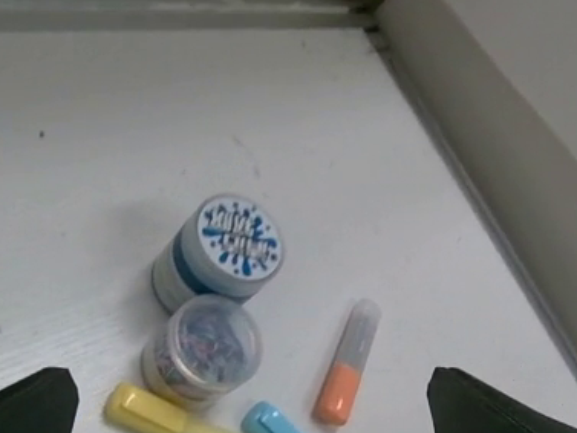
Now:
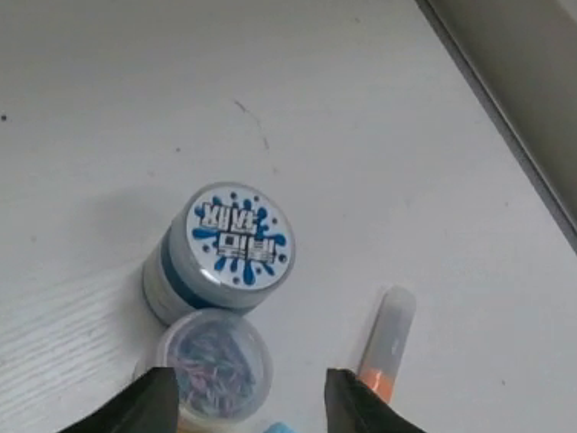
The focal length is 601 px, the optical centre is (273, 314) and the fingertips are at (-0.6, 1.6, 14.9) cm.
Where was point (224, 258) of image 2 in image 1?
[227, 253]
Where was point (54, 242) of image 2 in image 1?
[80, 238]
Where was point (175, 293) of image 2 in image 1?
[182, 281]
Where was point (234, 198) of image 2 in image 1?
[236, 206]
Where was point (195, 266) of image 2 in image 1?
[203, 258]
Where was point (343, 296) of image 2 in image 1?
[320, 301]
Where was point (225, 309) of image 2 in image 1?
[225, 296]
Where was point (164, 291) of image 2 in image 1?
[173, 281]
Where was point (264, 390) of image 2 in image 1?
[254, 367]
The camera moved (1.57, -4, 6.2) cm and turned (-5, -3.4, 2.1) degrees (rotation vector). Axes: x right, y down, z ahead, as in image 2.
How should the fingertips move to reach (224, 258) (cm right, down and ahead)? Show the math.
In image 1: (227, 253)
Lens distortion: small
Without the rotation = (227, 253) rotated by (5, 3.4, -2.1) degrees = (259, 201)
Parallax in y = 201 - 258 = -57 px
Pixels from centre = 201 - 314 = -113 px
Depth = (focal length · move down - pixels from centre · move ahead) / parallax = (601 · (-4) - (-113) · 6.2) / (-57) = (-2404 - (-700.6)) / (-57) = -1703.4 / (-57) = 29.9 cm
Right of the camera = (x - centre x) · depth / focal length = (224 - 273) · 29.9 / 601 = -2.4 cm
Down from the camera = (y - centre y) · depth / focal length = (258 - 314) · 29.9 / 601 = -2.8 cm
From the fingertips = (right, down, depth) - fingertips = (-2.4, -2.8, 29.9) - (-0.6, 1.6, 14.9) = (-1.8, -4.4, 15.0) cm
Between the fingers? no
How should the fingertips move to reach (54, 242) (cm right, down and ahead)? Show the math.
In image 1: (80, 238)
Lens distortion: small
Without the rotation = (80, 238) rotated by (5, 3.4, -2.1) degrees = (113, 192)
Parallax in x = 113 - 54 = 59 px
Pixels from centre = 113 - 273 = -160 px
Depth = (focal length · move right - pixels from centre · move ahead) / parallax = (601 · 1.57 - (-160) · 6.2) / 59 = (943.57 - (-992)) / 59 = 1935.57 / 59 = 32.8 cm
Right of the camera = (x - centre x) · depth / focal length = (54 - 273) · 32.8 / 601 = -12.0 cm
Down from the camera = (y - centre y) · depth / focal length = (242 - 314) · 32.8 / 601 = -3.9 cm
From the fingertips = (right, down, depth) - fingertips = (-12.0, -3.9, 32.8) - (-0.6, 1.6, 14.9) = (-11.4, -5.5, 17.9) cm
Between the fingers? no
